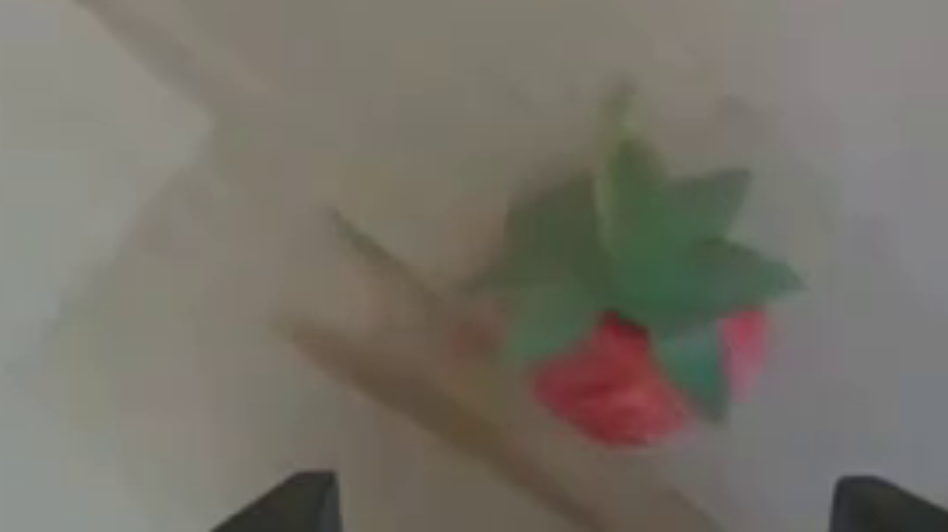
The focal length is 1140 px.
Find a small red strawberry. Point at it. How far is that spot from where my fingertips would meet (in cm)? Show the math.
Where the fingertips would meet: at (617, 529), depth ≈ 10.9 cm
Small red strawberry: at (627, 281), depth ≈ 14.4 cm
Ahead = object depth - fingertip depth = 14.4 - 10.9 = 3.5 cm
Right of the fingertips ≈ 0.5 cm
Down from the fingertips ≈ -2.5 cm
Straight-line distance = sqrt(ahead^2 + right^2 + down^2) = sqrt(3.5^2 + 0.5^2 + (-2.5)^2) = 4.3 cm
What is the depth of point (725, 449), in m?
0.163
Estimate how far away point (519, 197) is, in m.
0.141
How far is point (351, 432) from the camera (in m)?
0.153
